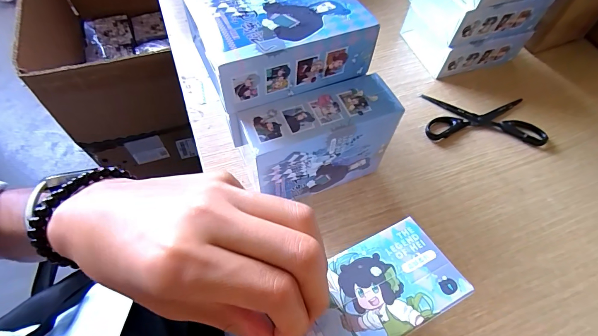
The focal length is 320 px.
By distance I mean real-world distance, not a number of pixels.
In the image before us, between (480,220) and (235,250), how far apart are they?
33.4cm

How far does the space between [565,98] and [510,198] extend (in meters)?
0.219

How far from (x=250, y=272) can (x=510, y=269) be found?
1.084 feet

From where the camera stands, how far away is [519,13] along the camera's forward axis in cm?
42.4

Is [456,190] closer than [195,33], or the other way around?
[195,33]

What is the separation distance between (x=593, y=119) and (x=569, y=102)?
0.126ft

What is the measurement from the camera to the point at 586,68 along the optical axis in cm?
51.3

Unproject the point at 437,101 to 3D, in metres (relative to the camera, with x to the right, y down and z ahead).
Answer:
(0.201, -0.097, 0.463)

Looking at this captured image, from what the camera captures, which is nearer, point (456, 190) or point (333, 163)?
point (333, 163)

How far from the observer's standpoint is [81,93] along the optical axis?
55.9 cm

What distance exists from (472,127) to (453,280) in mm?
321

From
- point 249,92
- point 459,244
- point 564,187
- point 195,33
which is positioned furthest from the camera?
point 564,187

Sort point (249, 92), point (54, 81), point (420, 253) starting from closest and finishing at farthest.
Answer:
point (420, 253) < point (249, 92) < point (54, 81)

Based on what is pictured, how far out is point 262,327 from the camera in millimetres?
153

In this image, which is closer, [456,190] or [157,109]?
[456,190]

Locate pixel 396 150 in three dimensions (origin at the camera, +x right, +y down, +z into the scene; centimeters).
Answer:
(12.8, -2.4, 41.5)

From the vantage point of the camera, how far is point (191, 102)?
45.7cm

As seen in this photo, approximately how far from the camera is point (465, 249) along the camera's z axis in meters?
0.354

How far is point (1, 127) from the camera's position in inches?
49.27

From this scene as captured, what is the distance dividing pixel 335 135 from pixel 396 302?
0.156m

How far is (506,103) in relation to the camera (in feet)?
1.521

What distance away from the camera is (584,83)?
49.7 cm

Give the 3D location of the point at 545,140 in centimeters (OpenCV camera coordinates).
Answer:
(32.5, -3.6, 41.9)
